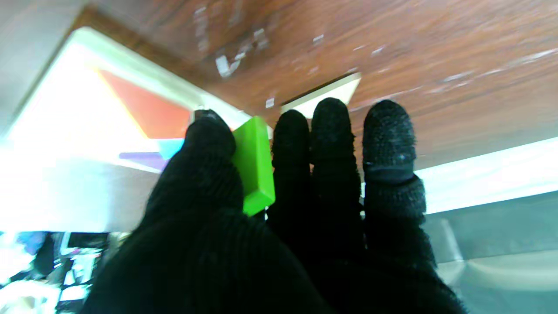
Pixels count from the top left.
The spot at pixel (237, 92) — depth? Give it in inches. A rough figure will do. Its depth is about 7 in.
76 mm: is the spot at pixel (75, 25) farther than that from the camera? Yes.
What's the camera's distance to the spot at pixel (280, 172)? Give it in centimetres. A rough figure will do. I'd estimate 12 cm.
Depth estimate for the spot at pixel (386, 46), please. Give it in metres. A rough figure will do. 0.16 m from the camera.
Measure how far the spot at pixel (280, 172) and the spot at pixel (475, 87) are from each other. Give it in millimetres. Straight line: 200 mm.
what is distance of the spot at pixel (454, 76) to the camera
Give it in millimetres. I'd say 190 mm.
